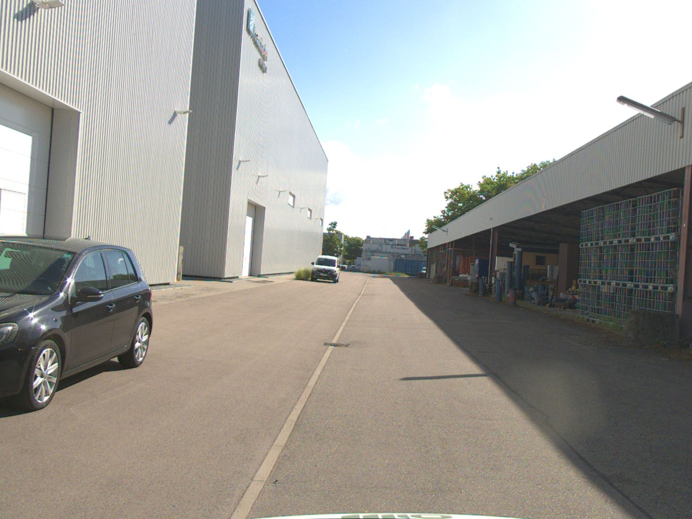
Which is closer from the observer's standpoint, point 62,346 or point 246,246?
point 62,346

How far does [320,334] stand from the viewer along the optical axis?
15.1m

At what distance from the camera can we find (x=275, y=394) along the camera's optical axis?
8.13 m

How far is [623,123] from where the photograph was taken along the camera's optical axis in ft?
65.0

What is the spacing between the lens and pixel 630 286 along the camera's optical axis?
18.6 m

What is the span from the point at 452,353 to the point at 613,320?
8.84 meters

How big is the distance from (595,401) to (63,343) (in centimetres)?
586

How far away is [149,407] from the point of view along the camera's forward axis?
6873 millimetres

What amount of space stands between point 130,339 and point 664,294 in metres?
16.0

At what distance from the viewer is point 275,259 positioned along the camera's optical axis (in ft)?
171

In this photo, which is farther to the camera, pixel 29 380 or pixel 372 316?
pixel 372 316

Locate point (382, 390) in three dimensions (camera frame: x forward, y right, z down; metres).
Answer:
(8.58, 0.44, 1.54)

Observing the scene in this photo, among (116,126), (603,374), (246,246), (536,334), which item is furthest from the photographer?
(246,246)

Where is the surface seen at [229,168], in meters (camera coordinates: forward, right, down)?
(35.10, -5.83, -4.35)

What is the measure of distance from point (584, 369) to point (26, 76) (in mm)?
12152

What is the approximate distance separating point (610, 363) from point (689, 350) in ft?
11.7

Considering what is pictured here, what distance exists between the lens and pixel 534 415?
7.20 m

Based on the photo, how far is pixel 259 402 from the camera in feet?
24.9

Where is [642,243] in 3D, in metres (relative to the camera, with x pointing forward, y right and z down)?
(18.19, 7.78, -0.41)

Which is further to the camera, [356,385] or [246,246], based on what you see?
[246,246]

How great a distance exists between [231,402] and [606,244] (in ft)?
53.8

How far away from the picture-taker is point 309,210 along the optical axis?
255 feet

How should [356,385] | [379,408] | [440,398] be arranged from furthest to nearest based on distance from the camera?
[356,385], [440,398], [379,408]
